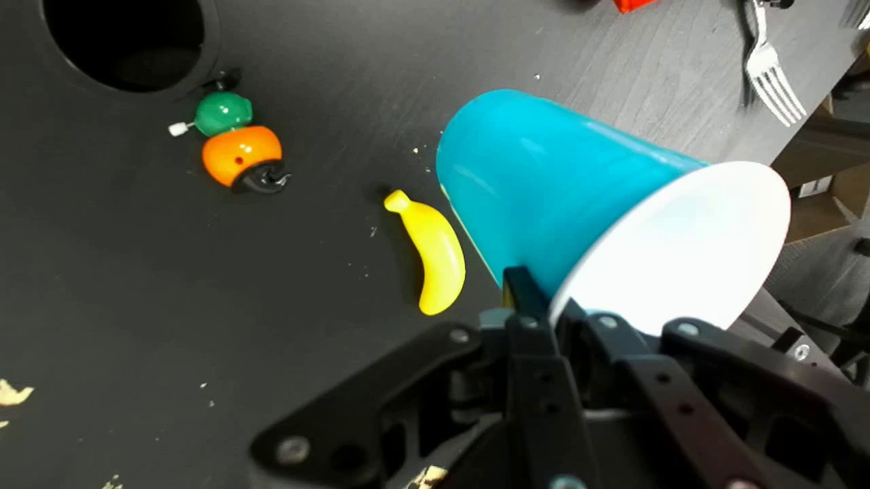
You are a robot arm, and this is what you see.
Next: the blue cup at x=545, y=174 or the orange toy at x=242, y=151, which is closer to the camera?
The blue cup
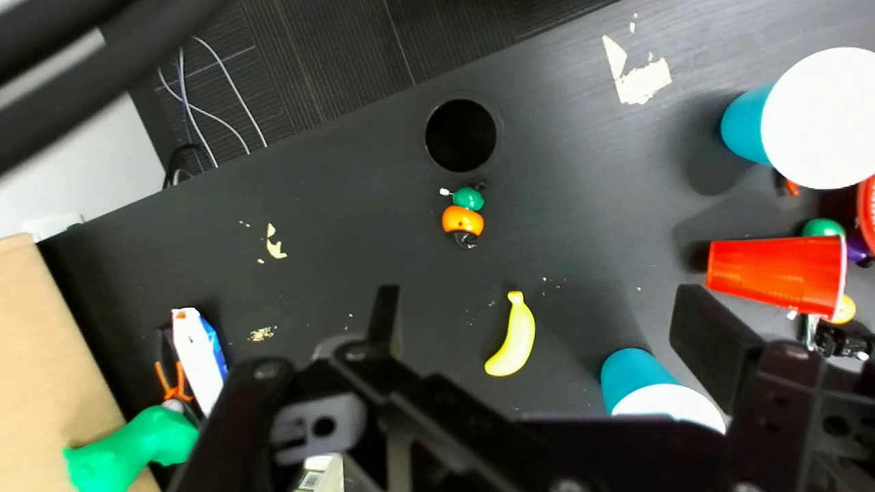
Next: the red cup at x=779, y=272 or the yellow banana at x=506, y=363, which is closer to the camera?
The red cup
